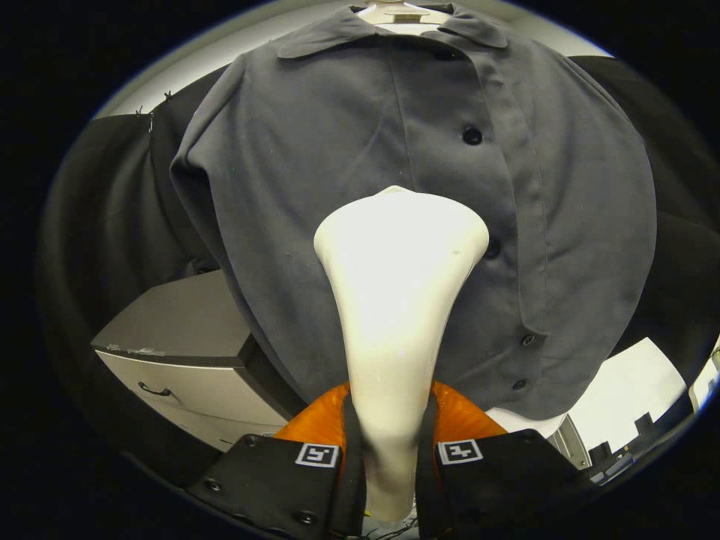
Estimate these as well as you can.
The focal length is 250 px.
Tell me how far into the scene the cabinet at pixel (188, 353) sits, measured from the camera. Answer in cm. Round it. 22 centimeters, roughly.
Find the steamer and give the pixel. (399, 300)
need distance the spot at (214, 369) to the spot at (263, 262)
Answer in cm. Round it. They're about 16 centimeters apart.
Can you see the shirt? Reply YES or NO. YES
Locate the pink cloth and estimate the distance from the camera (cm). No pink cloth in view, so I can't say.
